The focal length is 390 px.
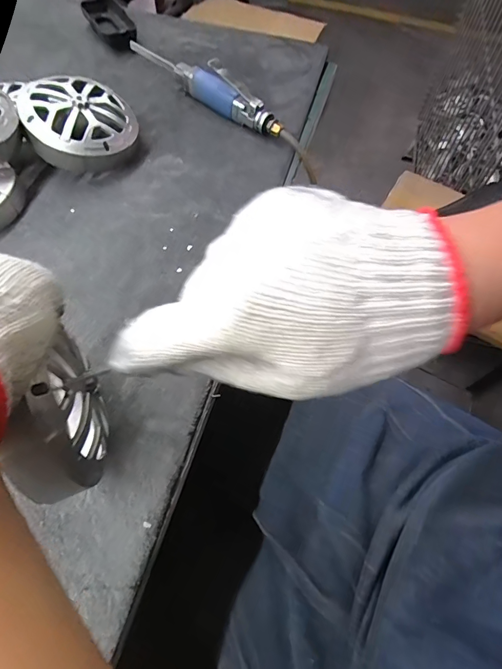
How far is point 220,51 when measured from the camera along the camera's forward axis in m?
0.56

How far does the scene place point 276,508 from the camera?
1.207 feet

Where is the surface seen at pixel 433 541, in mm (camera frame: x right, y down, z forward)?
(104, 118, 222)

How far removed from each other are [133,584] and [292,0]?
2.55 m

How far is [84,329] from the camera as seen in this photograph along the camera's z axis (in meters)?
0.34

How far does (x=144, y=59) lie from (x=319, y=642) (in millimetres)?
690

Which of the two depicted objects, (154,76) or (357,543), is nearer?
(357,543)

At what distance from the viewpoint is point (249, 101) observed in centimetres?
46.3

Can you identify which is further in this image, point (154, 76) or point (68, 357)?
point (154, 76)

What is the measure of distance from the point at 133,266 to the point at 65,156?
14.5 cm

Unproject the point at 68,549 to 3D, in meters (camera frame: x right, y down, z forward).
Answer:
(-0.123, 0.146, 0.262)

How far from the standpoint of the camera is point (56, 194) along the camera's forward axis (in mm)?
416

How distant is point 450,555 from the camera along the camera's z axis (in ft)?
0.71

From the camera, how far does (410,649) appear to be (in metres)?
0.19

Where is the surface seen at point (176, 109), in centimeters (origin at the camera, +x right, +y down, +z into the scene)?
(-9.6, -28.9, 49.9)

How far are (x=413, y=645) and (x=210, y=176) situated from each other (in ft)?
1.46

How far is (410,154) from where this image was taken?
156.8cm

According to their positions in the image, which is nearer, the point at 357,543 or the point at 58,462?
the point at 58,462

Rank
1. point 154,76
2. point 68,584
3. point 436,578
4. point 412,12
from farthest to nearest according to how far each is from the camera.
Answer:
point 412,12 > point 154,76 > point 68,584 > point 436,578

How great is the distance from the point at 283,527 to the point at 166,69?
22.89 inches

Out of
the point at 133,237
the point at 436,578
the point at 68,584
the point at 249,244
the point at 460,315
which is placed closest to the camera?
the point at 460,315

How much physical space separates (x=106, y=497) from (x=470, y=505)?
0.783 ft

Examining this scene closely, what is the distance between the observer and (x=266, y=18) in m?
1.52
